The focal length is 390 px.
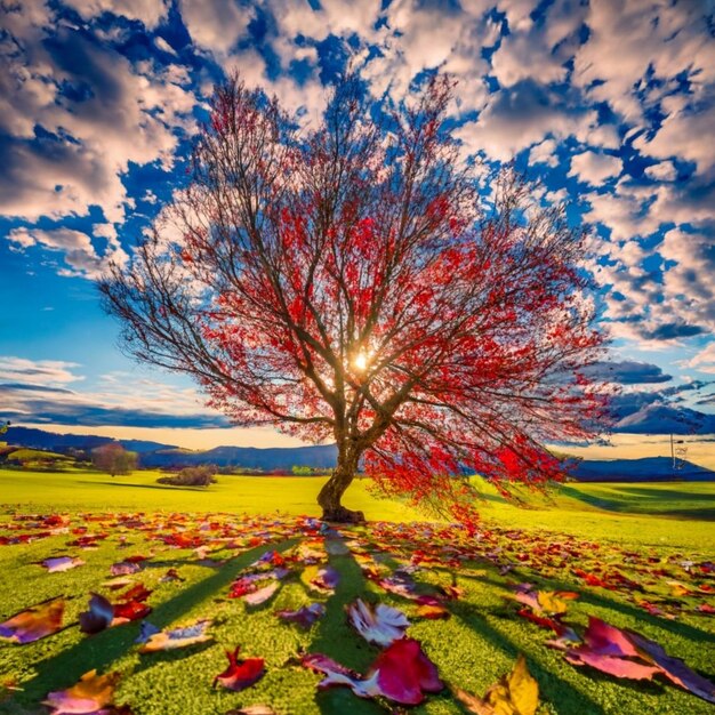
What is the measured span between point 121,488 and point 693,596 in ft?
97.0

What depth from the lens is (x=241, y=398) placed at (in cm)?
863

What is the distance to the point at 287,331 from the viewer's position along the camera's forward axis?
27.3ft

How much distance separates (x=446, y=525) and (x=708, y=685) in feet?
32.1

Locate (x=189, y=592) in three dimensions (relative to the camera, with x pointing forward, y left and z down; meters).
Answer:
(2.79, 1.21, 1.69)

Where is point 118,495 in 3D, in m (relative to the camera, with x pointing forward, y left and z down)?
(19.20, 11.89, 6.84)

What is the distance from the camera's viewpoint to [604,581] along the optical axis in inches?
147

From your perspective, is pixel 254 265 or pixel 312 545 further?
pixel 254 265

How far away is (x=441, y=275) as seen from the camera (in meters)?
8.33

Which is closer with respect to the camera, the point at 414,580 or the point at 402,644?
the point at 402,644

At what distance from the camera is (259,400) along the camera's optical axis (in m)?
8.47

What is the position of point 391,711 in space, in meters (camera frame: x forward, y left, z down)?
(1.52, -0.13, 1.39)

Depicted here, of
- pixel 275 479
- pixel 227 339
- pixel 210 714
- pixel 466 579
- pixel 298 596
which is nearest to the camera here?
pixel 210 714

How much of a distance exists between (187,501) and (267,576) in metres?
16.0

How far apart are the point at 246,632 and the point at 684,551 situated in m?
8.31

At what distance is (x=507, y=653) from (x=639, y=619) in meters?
1.35

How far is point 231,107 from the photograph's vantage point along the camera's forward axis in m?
6.72

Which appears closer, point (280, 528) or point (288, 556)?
point (288, 556)

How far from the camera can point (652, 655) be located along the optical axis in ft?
6.85

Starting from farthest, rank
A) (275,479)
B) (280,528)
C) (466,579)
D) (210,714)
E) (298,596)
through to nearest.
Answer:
(275,479) > (280,528) > (466,579) > (298,596) > (210,714)

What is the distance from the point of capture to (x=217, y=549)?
14.1 ft

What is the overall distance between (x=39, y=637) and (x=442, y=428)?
25.6 feet

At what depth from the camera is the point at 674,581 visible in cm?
401
